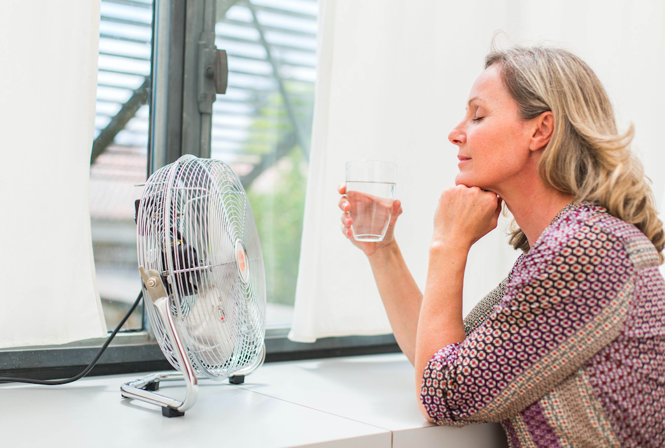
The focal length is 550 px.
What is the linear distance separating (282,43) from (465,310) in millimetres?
970

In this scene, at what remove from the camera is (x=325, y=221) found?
146 centimetres

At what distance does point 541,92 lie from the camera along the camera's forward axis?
1.05 m

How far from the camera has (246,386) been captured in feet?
3.91

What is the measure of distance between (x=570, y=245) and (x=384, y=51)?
850mm

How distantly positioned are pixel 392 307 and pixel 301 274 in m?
0.25

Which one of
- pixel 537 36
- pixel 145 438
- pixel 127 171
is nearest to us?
pixel 145 438

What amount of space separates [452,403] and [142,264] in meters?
0.56

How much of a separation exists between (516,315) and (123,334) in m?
0.95

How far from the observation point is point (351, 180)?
1.09 metres

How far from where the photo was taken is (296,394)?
1.15 metres

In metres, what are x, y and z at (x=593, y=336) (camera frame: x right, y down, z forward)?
(0.41, 0.18, 0.86)

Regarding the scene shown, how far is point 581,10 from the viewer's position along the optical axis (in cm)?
181

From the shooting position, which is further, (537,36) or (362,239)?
(537,36)

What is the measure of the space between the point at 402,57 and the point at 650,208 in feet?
2.62

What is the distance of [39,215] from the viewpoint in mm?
1091

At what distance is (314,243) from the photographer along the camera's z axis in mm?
1414

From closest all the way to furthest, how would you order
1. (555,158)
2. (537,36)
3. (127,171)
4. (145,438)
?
(145,438) < (555,158) < (127,171) < (537,36)

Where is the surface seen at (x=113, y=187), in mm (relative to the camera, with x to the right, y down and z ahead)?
(-553, -93, 1384)

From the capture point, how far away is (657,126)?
1.90 meters

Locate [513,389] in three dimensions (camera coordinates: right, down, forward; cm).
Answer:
(29, 26, 88)

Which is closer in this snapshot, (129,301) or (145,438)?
(145,438)
